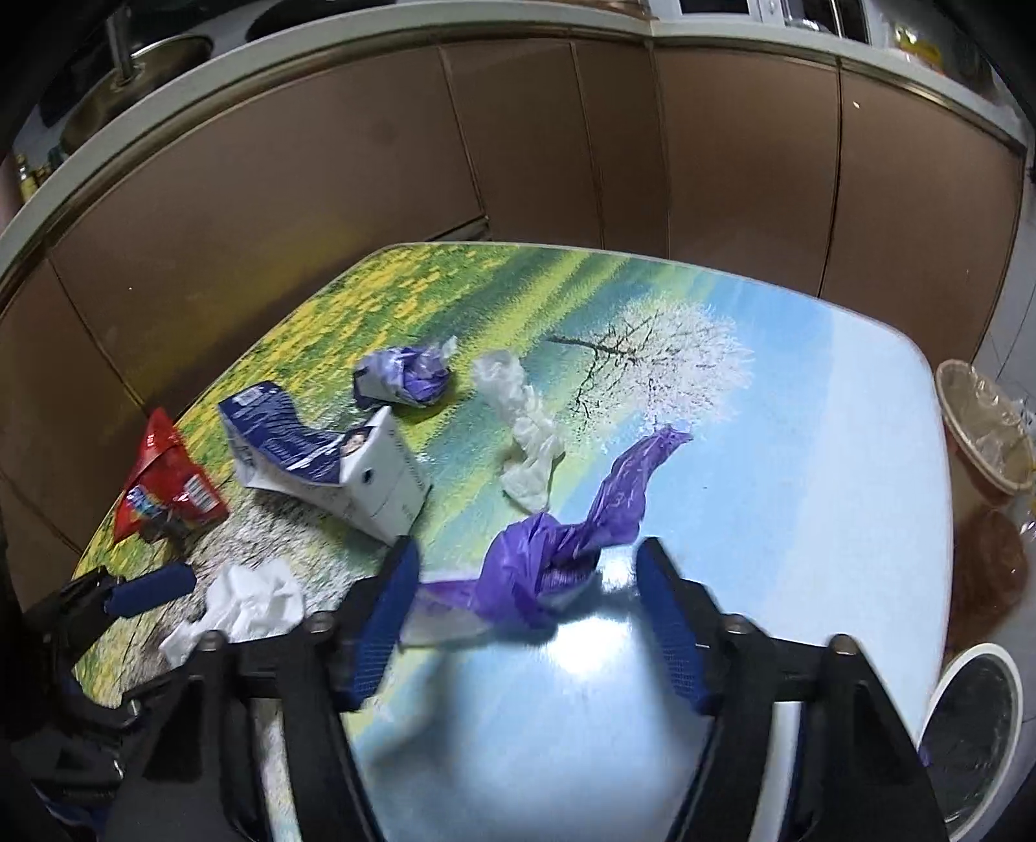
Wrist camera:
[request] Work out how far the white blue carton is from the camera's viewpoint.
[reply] 13.7 cm
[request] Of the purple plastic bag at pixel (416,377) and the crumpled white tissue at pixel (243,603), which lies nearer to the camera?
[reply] the crumpled white tissue
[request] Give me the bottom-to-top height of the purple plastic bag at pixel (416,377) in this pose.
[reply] 3.3 cm
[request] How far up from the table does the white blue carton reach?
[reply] 5.5 cm
